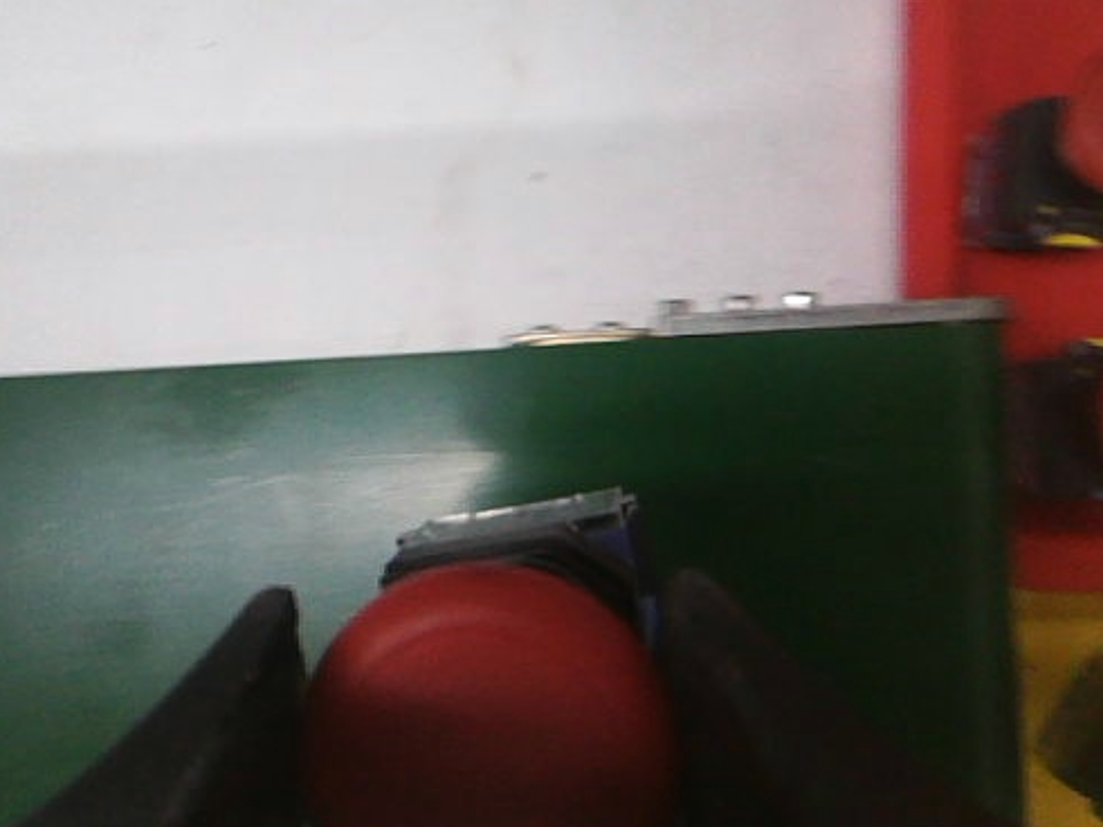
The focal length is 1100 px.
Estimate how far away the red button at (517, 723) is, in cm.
9.9
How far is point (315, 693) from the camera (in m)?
0.10
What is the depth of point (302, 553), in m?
0.25
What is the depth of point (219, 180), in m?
0.33
